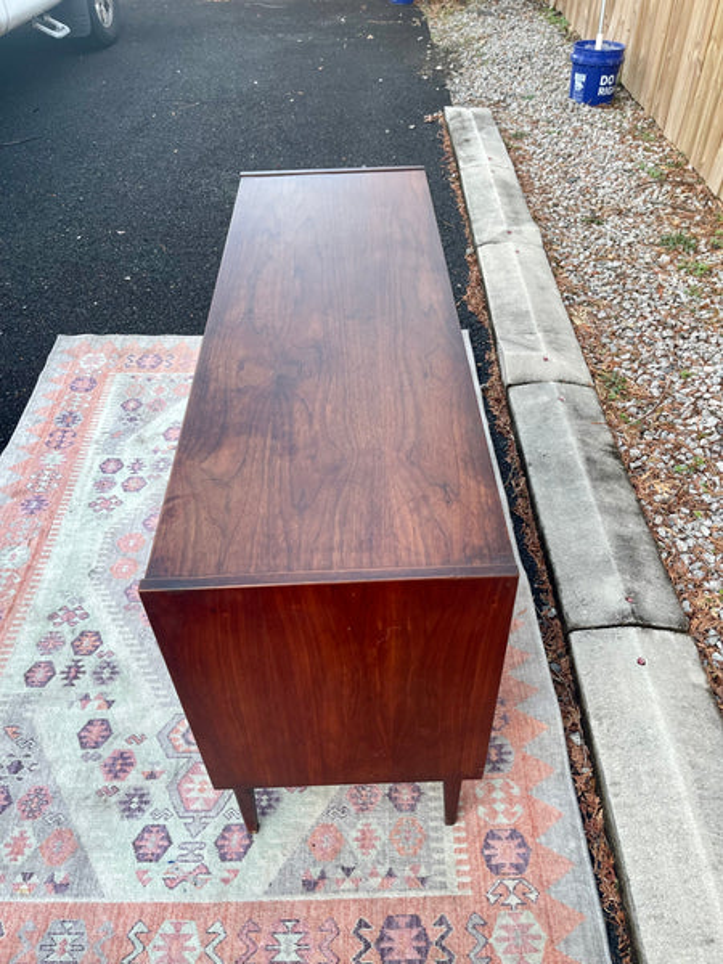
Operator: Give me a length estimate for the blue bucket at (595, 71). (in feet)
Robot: 1.1 ft
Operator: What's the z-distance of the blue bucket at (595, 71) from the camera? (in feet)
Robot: 16.1 ft
